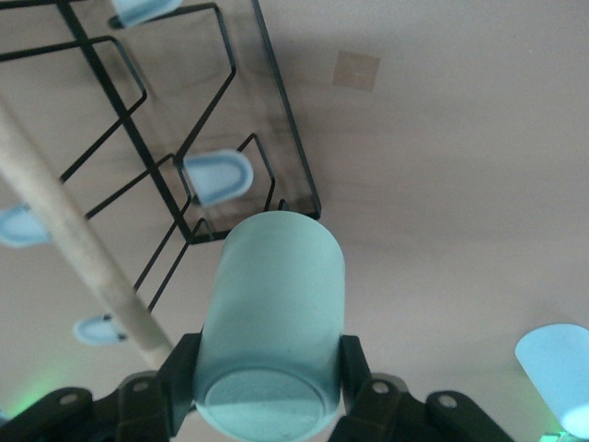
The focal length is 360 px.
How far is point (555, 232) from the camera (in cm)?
30.5
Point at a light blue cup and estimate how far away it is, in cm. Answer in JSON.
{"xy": [267, 377], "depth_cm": 12.1}
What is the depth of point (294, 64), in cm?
25.2
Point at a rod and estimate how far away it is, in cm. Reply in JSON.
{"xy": [25, 169], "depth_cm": 13.7}
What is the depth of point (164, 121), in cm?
28.0
